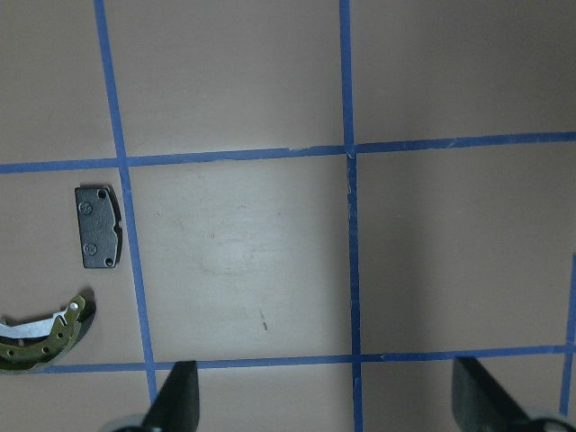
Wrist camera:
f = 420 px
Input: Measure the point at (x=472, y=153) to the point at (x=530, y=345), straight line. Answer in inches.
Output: 9.1 in
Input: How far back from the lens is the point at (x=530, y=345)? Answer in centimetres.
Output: 47.2 cm
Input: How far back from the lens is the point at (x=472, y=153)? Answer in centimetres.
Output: 43.0 cm
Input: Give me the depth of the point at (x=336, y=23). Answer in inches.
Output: 16.1 in
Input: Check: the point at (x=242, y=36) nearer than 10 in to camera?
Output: no
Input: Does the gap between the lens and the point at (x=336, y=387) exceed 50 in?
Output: no
